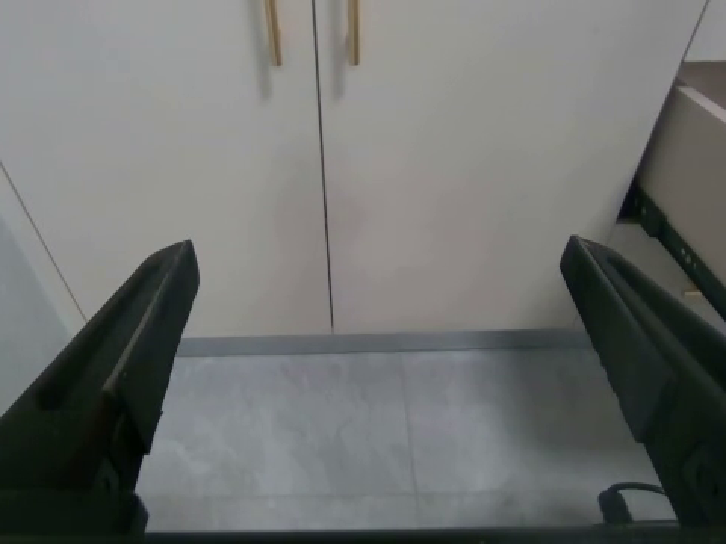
Please tell me the depth of the cabinet doors at pixel column 310, row 136 as seen from the camera. (Unit: cm) Return JSON.
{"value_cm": 60.3}

quick check: the surface at column 570, row 59 or the surface at column 241, row 207 closer to cam? Return JSON.
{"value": "surface at column 570, row 59"}

Depth of the surface at column 446, row 384 minus depth of the surface at column 217, row 111, in cm? Return JSON.
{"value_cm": 33.8}

how far away is the surface at column 705, row 127 from the surface at column 639, row 144
(Unit: cm) Return JSON.
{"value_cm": 8.4}

